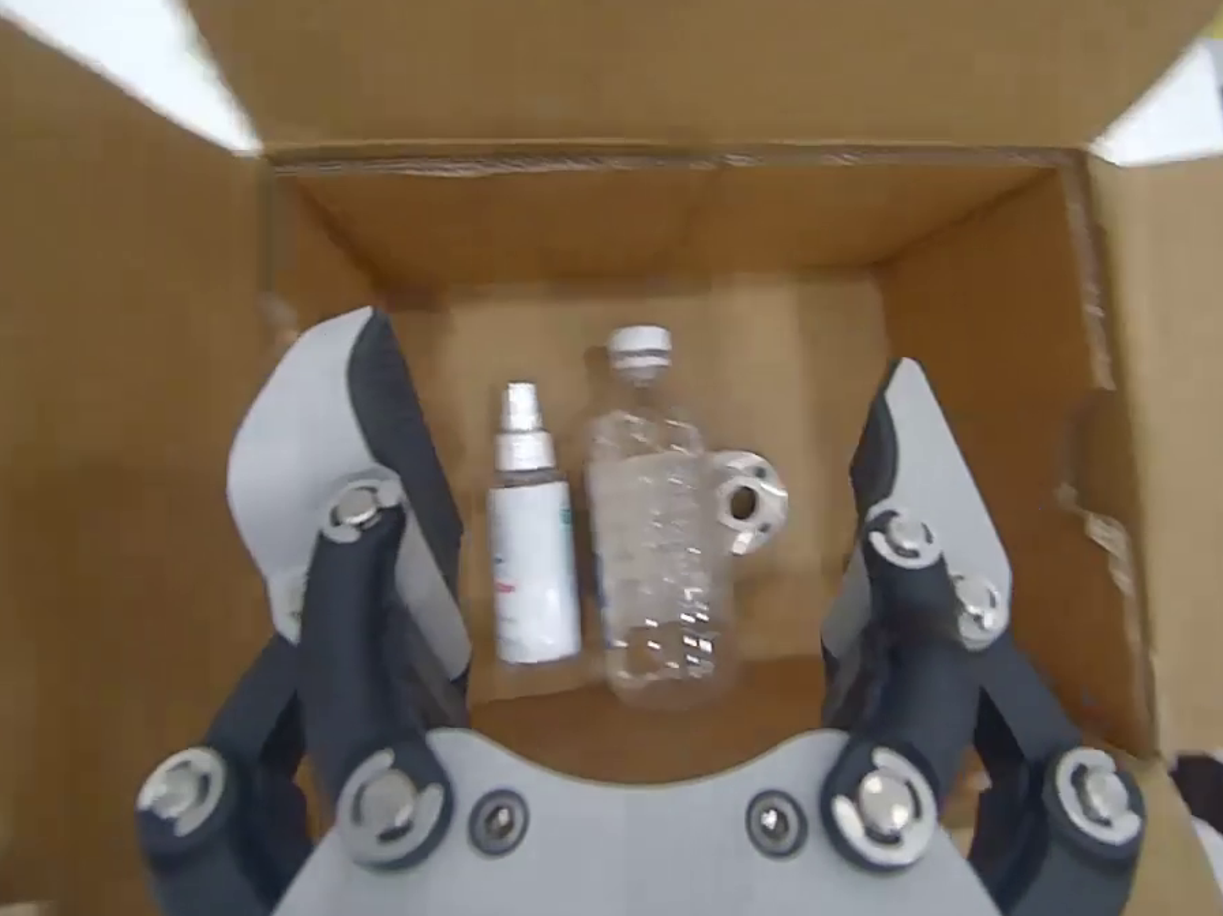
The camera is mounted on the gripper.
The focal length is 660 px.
What's the white spray bottle near x=531, y=536's width?
A. 6.1 cm B. 4.0 cm
=> B
Range to the small metal flange near x=747, y=496?
A. 35.5 cm B. 75.1 cm
=> A
Say the depth of the white spray bottle near x=531, y=536.
A. 59.9 cm B. 30.8 cm
=> B
how long the white spray bottle near x=531, y=536 in real life
A. 13.4 cm B. 28.2 cm
=> A
